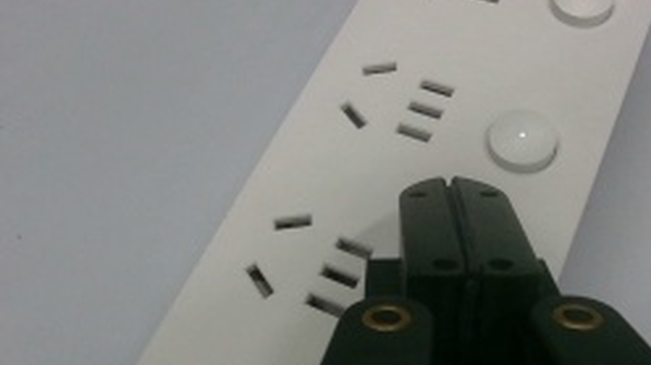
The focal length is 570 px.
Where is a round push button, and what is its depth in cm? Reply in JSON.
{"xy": [523, 140], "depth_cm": 12.3}
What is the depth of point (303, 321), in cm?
11.3
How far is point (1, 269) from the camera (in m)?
0.15
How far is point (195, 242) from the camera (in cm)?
15.4
